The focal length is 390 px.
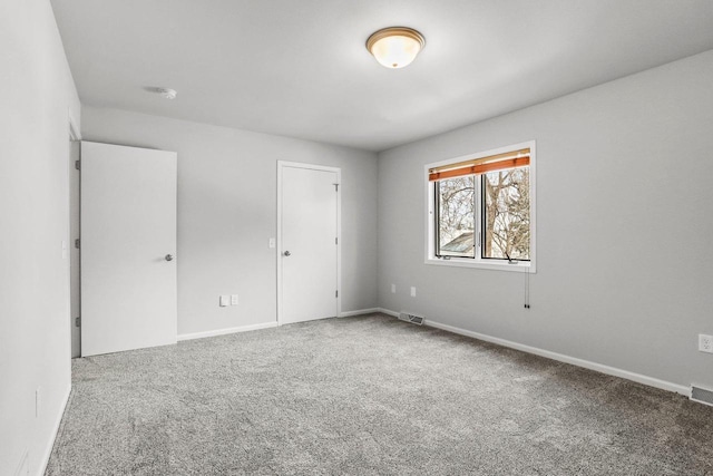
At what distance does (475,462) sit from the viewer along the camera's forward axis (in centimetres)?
196

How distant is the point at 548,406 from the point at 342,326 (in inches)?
107

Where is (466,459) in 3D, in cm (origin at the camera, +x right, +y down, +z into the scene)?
(56, 113, 198)

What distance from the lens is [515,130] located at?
3.92 meters

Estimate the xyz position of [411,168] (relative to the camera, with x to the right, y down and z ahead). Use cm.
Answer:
(74, -93, 521)

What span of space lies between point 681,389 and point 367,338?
269cm

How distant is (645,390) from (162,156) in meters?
4.74

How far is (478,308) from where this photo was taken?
14.1ft

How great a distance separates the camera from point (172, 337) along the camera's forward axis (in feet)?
13.4

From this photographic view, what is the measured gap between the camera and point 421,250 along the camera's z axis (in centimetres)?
506

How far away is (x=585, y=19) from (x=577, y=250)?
1.89 m

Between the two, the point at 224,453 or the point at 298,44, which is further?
the point at 298,44

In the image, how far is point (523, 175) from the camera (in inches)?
159

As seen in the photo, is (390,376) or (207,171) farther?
(207,171)

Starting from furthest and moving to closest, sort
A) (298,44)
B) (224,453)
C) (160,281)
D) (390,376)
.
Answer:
(160,281)
(390,376)
(298,44)
(224,453)

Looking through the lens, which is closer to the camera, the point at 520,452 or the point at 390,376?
the point at 520,452

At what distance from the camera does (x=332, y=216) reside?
540 centimetres

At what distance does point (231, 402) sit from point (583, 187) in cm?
330

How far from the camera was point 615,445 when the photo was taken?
2.12 m

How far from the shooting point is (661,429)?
90.1 inches

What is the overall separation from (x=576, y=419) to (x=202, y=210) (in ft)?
13.0

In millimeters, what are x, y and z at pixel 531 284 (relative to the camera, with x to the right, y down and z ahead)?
(1709, 456, 3785)

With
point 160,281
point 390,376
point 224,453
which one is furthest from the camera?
point 160,281
